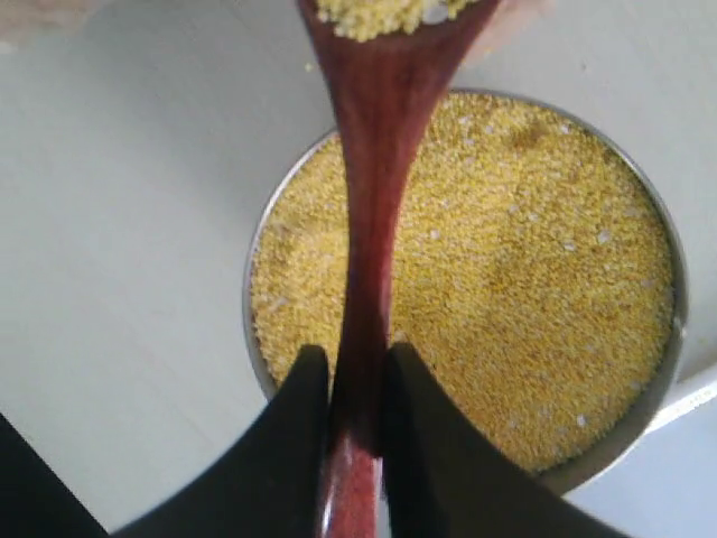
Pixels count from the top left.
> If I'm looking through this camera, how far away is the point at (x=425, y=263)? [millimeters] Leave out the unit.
207
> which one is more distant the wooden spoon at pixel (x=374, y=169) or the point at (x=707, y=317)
point at (x=707, y=317)
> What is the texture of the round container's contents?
Grainy, with small loose granules
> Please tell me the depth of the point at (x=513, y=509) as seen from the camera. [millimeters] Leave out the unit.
64
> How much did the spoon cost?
The photo can't show what the spoon cost.
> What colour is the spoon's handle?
The spoon's handle is dark reddish-brown.
